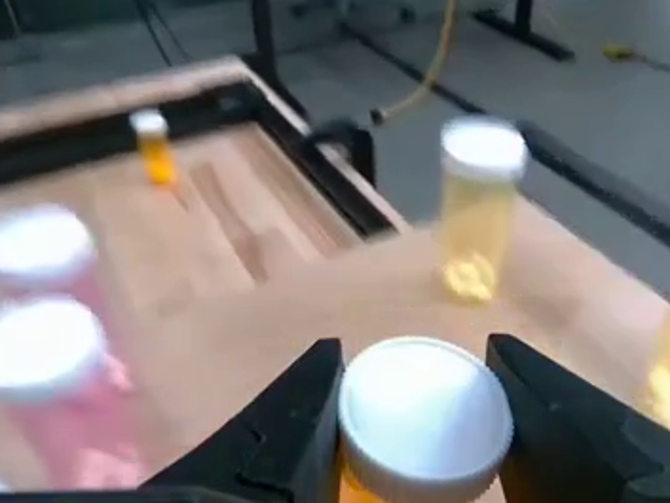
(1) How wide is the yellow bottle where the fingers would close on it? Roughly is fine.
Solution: 26 mm
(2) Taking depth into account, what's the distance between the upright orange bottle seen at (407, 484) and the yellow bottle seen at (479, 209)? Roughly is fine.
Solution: 136 mm
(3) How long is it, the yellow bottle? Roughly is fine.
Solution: 69 mm
